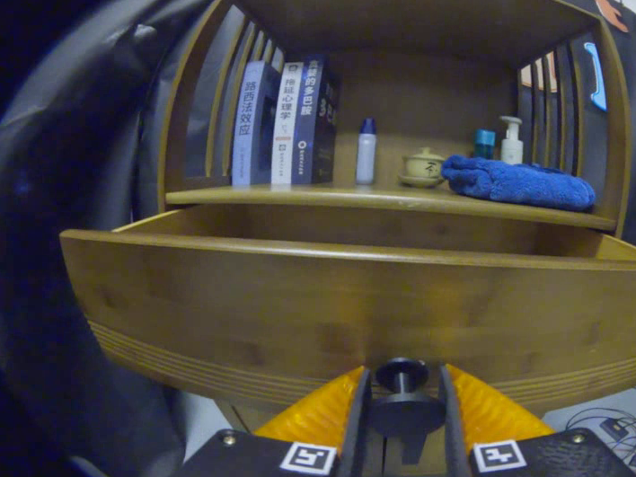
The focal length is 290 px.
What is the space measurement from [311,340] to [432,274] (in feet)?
0.232

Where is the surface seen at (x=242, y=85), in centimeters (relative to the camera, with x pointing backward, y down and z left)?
(-41.2, -28.2, 14.5)

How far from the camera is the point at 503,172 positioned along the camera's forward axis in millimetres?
271

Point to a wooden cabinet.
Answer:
[401, 23]

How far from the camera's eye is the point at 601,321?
0.331 ft

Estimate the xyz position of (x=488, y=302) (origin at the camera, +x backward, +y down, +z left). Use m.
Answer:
(-0.114, 0.033, -0.076)

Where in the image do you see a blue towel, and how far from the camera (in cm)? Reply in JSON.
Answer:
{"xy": [518, 182], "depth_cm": 26.5}

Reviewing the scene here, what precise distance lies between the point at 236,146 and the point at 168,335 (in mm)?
358

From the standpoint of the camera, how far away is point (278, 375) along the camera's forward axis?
15.3 cm

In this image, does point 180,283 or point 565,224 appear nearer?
point 180,283

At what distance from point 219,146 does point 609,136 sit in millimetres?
537

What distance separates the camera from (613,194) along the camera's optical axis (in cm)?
20.8

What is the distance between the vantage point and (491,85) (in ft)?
1.621

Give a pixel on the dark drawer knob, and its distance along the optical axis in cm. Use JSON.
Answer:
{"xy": [402, 376], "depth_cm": 12.3}

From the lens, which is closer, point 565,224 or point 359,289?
point 359,289

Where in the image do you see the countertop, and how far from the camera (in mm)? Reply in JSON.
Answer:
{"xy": [330, 196], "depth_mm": 275}

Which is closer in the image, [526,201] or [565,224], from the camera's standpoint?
[565,224]

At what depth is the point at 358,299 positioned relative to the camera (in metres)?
0.127

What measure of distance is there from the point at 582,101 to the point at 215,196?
0.530m

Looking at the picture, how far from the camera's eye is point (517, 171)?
270 millimetres

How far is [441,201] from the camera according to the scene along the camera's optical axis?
0.833 ft
